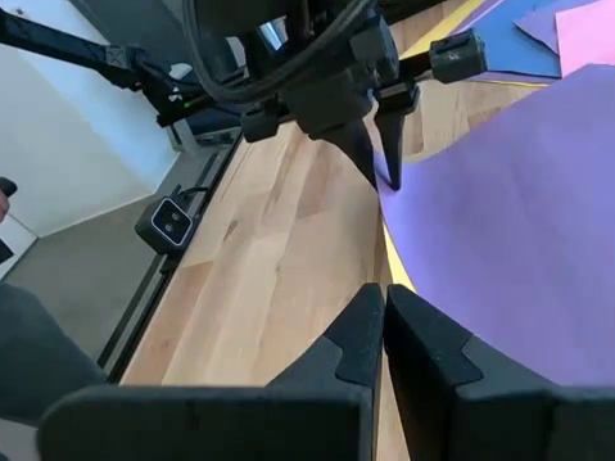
Q: how far left-right is the purple sheet @ [573, 224] relative to the hand
1. 132 mm left
2. 132 mm right
A: 2
Q: Distance from the jaw tips to the purple sheet @ [573, 224] along the approach axis?
1. 153 mm
2. 71 mm
A: 1
